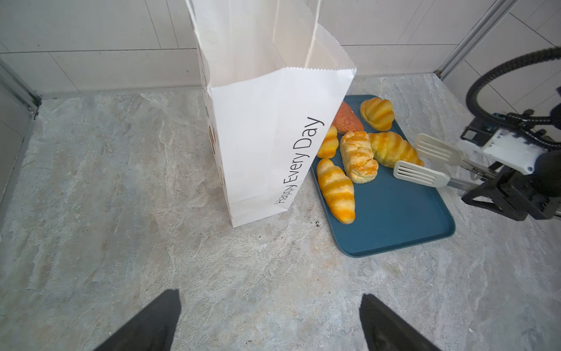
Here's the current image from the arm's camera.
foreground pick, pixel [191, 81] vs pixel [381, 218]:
pixel [381, 218]
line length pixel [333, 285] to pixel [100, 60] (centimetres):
64.7
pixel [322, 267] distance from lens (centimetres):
35.0
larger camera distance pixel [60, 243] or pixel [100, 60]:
pixel [100, 60]
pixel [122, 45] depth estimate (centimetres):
42.2
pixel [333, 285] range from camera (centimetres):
33.9
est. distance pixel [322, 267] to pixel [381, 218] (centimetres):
16.3
